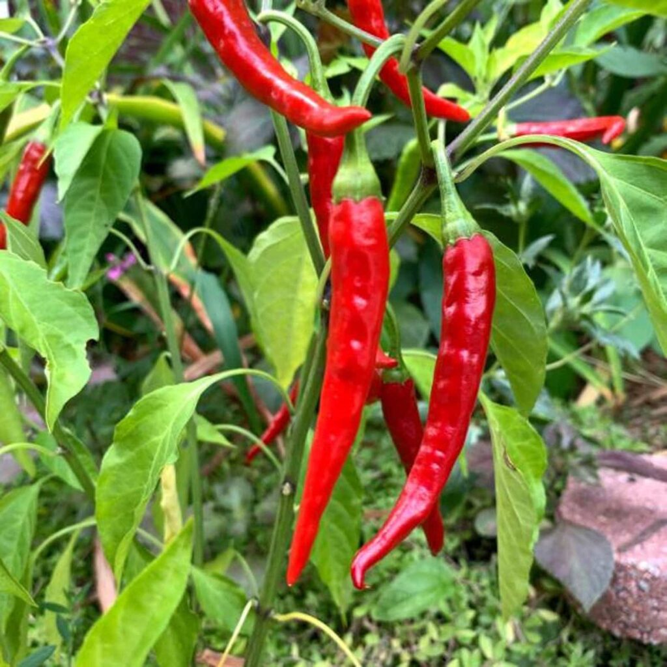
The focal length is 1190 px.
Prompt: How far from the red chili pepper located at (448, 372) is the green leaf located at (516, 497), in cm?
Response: 6 cm

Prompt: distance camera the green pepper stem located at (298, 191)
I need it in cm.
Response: 38 cm

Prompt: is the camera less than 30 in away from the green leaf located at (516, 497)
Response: yes

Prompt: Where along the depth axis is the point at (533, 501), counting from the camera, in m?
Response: 0.39 m

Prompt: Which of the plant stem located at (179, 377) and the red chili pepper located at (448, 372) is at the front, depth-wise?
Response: the red chili pepper

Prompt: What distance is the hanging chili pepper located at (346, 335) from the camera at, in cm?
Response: 33 cm

